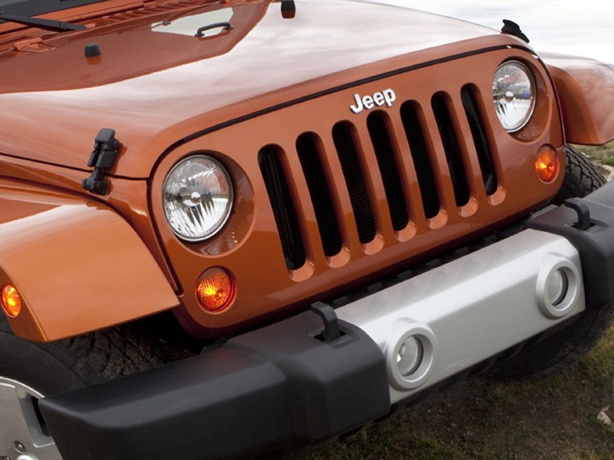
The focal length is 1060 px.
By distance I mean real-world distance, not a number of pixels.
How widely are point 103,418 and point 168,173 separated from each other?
58cm

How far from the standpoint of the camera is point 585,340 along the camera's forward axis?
399 cm

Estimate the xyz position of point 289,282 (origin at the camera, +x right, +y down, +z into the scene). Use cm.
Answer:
(-4, 13, 265)

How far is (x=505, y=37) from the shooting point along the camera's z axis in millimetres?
3235

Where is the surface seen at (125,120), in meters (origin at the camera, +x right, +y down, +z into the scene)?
(-0.45, -0.27, 2.59)

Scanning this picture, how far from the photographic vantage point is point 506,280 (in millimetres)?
2797

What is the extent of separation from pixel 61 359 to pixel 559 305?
4.37ft

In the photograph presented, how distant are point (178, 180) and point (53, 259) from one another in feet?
1.19

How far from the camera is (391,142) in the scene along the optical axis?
285 centimetres

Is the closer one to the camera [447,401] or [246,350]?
[246,350]

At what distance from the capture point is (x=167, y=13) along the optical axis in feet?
12.0

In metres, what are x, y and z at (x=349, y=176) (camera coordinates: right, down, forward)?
(0.11, -0.14, 2.83)

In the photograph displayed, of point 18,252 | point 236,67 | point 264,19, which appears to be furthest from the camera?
point 264,19

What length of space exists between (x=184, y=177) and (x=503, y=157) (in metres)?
1.02

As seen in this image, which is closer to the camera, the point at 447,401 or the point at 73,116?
the point at 73,116

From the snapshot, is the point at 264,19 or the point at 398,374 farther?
the point at 264,19

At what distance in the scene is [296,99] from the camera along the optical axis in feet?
8.77

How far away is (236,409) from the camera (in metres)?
2.37

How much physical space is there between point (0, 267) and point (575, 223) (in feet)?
5.31

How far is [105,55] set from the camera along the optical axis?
316 cm

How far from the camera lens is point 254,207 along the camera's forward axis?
257 cm

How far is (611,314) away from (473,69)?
1301 mm

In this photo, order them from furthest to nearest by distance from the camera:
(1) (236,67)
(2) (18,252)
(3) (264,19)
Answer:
(3) (264,19), (1) (236,67), (2) (18,252)
